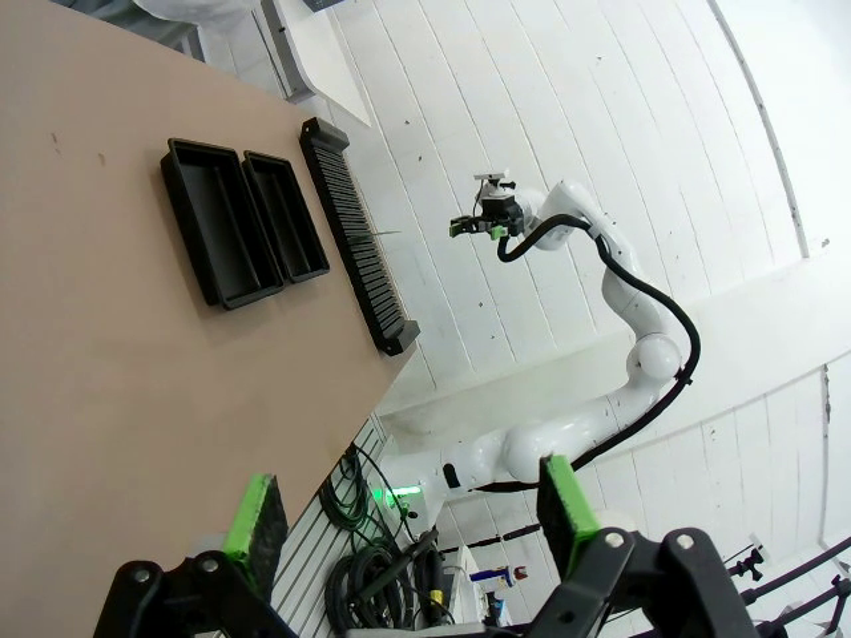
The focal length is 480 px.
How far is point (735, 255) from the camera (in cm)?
185.2
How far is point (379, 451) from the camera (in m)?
1.06
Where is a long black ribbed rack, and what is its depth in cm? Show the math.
Position in the image: (394, 332)
Edge pixels: (315, 119), (402, 352)
Apparent size = √((402 − 315)² + (352 − 119)²) = 249 px
Physical size ≈ 47.2 cm
Depth = focal length × physical size / apparent size = 480 × 47.2 / 249 = 91.0 cm
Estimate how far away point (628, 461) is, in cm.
212.4
